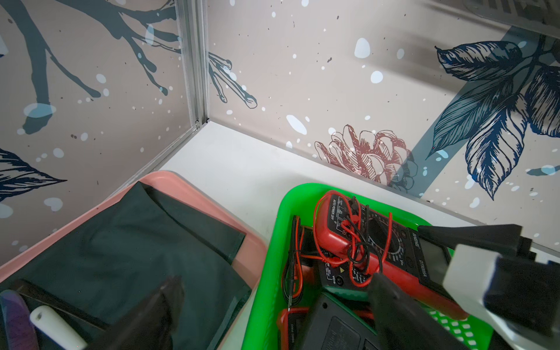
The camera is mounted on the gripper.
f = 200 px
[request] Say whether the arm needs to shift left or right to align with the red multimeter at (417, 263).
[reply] Going by the photo, right.
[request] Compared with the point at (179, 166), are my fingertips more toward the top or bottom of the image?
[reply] The fingertips are nearer the bottom of the image than the point at (179, 166).
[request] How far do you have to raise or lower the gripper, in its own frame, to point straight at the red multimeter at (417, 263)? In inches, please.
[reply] Shift 4.3 in down.
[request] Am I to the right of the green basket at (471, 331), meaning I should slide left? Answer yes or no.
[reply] No
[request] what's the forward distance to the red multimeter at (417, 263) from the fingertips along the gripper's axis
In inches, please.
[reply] That'd be 3.9 in.
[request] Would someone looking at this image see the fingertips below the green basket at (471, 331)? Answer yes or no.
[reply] No.
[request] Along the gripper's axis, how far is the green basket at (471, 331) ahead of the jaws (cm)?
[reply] 6.2 cm along the approach axis.
